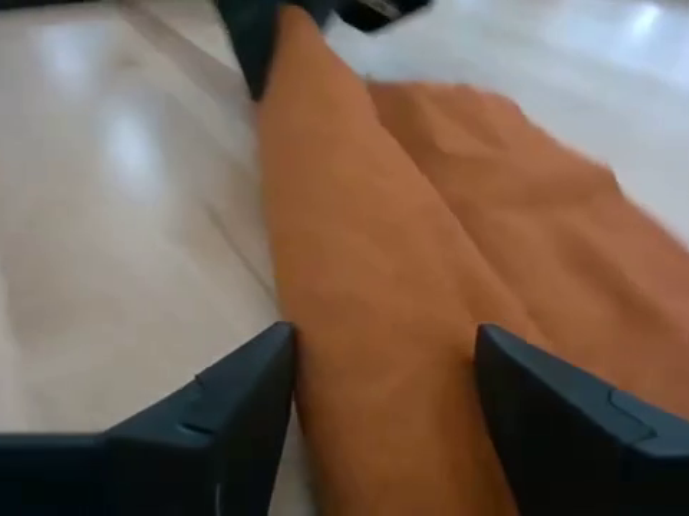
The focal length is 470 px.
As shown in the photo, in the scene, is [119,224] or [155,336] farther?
[119,224]

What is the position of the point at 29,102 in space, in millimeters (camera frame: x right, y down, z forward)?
(-168, -83, 249)

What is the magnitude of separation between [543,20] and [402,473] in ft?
1.309

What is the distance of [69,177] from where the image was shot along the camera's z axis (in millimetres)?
195

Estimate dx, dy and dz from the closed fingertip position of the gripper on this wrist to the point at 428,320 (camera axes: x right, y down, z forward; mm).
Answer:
(11, -3, 11)

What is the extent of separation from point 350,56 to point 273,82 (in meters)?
0.122

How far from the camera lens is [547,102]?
0.855ft

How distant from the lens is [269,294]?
0.147 m

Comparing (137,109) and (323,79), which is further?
(137,109)

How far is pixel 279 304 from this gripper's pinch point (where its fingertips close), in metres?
0.043

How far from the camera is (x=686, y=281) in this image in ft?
0.499

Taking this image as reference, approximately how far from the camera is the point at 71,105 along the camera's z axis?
9.71 inches

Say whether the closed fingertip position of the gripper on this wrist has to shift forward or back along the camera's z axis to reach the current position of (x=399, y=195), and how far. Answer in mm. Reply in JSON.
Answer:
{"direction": "forward", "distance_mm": 43}

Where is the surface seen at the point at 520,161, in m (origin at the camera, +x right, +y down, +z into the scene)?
(0.075, -0.041, 0.199)

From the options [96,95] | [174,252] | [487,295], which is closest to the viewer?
[487,295]

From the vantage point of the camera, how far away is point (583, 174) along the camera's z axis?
19.3cm

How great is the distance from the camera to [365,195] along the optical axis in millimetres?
149

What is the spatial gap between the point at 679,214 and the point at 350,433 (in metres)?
0.163

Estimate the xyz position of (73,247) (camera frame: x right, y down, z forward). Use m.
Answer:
(-0.094, -0.004, 0.162)

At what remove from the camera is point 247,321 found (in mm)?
139

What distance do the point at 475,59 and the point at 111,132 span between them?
0.743ft

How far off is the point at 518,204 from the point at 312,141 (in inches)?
3.24

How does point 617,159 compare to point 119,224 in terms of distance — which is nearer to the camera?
point 119,224

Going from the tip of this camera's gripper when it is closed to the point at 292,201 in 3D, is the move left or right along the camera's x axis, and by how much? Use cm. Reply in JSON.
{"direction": "left", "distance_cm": 2.8}

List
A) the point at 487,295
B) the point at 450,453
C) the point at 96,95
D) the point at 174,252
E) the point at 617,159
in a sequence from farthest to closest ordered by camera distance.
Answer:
the point at 96,95
the point at 617,159
the point at 174,252
the point at 487,295
the point at 450,453

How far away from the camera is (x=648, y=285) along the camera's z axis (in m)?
0.147

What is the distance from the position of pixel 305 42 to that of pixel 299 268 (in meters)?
0.119
